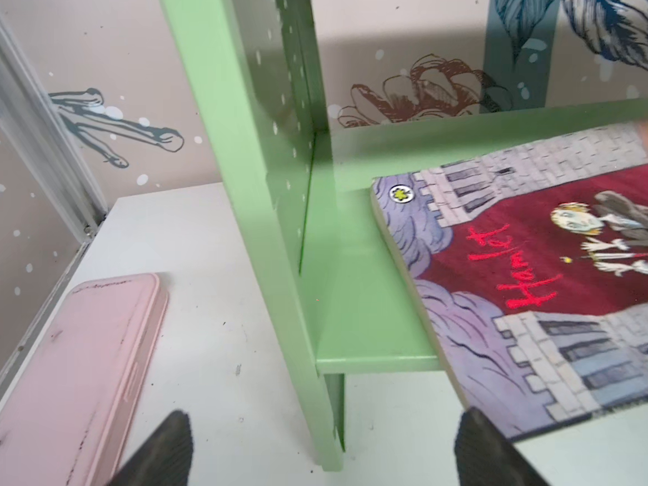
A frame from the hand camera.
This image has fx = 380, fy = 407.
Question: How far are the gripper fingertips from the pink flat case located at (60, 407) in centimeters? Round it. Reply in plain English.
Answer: The pink flat case is located 26 centimetres from the end effector's fingertips.

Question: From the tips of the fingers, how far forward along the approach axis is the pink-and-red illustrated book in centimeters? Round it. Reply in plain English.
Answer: The forward offset of the pink-and-red illustrated book from the gripper's fingertips along the gripper's axis is 7 centimetres.

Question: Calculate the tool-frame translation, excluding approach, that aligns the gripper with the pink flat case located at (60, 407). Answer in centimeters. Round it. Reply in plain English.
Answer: The alignment correction needed for the pink flat case located at (60, 407) in the gripper's own frame is 18 centimetres left and 15 centimetres down.

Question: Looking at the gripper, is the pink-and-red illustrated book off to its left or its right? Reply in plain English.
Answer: In this image, the pink-and-red illustrated book sits on the gripper's right.

